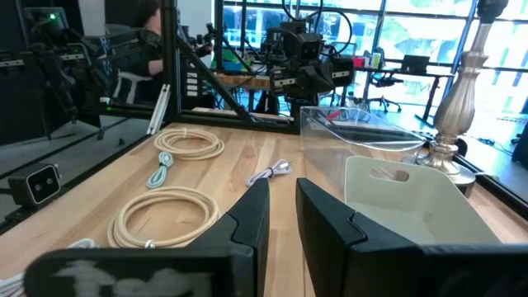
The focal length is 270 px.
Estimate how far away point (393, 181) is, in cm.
41.0
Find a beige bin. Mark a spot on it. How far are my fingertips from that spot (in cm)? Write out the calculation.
Where the fingertips would meet: at (287, 193), depth ≈ 10.9 cm
Beige bin: at (406, 195), depth ≈ 41.0 cm
Ahead = object depth − fingertip depth = 41.0 − 10.9 = 30.1 cm
Right of the fingertips ≈ 21.1 cm
Down from the fingertips ≈ 5.4 cm
Distance = √(ahead² + right² + down²) = √(30.1² + 21.1² + 5.4²) = 37.2 cm
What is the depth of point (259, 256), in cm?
6.3
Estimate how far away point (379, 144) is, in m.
0.415
